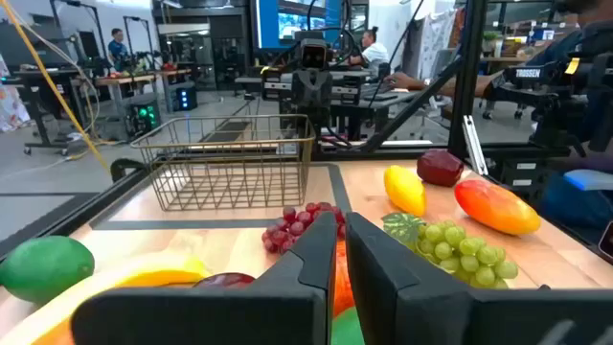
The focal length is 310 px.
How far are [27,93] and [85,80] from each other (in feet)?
2.048

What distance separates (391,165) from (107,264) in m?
0.571

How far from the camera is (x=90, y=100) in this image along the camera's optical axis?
4.317 m

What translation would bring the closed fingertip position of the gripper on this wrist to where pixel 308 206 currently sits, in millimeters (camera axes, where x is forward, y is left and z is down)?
(317, 10, 23)

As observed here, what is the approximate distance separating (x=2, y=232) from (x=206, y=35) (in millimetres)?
3950

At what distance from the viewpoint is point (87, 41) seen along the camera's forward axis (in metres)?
4.341

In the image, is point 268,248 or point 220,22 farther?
point 220,22

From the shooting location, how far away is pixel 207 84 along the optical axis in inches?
205.63

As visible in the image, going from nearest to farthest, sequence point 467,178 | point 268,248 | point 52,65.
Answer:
point 268,248, point 467,178, point 52,65

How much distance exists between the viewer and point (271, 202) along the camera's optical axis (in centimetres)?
54.4

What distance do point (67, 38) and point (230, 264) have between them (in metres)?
5.004

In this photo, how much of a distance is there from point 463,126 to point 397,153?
0.161 metres

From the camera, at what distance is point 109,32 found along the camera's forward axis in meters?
4.687

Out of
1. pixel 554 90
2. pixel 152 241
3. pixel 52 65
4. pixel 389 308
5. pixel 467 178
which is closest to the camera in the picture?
pixel 389 308

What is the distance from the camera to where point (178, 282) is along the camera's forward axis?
1.117 feet

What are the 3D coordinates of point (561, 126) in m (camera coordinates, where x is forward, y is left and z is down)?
(0.730, -0.603, -0.118)

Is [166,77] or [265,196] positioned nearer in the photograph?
[265,196]

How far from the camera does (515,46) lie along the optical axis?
15.466 feet

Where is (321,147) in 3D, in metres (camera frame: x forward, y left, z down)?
(0.786, -0.032, -0.072)

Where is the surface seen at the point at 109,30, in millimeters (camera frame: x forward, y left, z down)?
(4677, 3038, -2216)

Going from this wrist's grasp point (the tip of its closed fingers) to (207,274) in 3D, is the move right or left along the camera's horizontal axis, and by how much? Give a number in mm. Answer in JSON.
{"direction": "left", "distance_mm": 123}

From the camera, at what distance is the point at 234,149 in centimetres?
81.7

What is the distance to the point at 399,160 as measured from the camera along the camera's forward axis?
0.751 meters

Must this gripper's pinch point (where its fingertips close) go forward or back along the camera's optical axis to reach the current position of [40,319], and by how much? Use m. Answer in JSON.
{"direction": "forward", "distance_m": 0.155}

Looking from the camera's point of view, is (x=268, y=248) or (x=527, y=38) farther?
(x=527, y=38)

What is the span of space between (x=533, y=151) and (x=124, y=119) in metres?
4.885

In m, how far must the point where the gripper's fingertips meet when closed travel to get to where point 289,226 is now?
0.303
